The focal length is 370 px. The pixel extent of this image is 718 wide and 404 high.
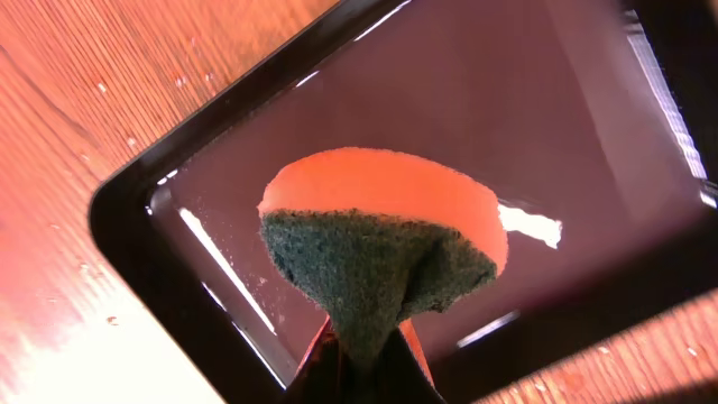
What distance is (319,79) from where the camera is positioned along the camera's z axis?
18.1cm

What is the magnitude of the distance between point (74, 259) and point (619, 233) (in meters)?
0.314

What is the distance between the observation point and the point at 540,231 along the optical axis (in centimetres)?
19.3

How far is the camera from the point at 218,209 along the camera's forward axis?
0.202 m

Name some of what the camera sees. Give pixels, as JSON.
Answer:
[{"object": "orange sponge", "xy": [386, 192]}]

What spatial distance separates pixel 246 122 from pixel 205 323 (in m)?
0.115

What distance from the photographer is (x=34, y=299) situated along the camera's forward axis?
0.231m

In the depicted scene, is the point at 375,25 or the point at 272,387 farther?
the point at 272,387

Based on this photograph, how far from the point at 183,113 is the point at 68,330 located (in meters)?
0.166

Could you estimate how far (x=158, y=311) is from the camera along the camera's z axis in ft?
0.596

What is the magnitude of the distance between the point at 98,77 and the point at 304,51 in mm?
120

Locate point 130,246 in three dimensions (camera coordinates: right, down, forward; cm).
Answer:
(-11.9, 2.2, 18.7)

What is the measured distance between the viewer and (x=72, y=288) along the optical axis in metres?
0.227

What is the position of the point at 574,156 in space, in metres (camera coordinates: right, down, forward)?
(0.108, -0.024, 0.183)

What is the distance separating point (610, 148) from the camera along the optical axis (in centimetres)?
18.1

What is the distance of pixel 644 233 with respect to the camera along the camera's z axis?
0.189 m

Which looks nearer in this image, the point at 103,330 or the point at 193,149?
the point at 193,149
